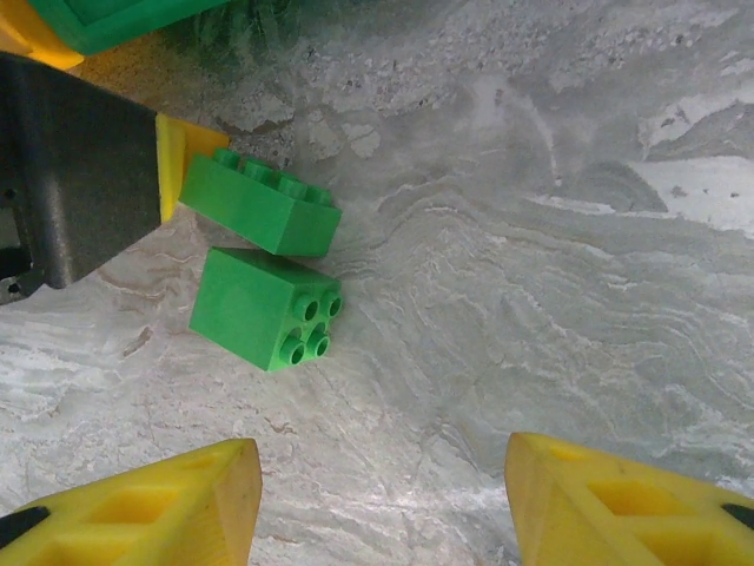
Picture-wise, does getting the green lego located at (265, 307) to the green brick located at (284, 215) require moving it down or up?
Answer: Up
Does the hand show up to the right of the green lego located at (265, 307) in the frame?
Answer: Yes
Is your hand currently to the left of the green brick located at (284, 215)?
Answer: No
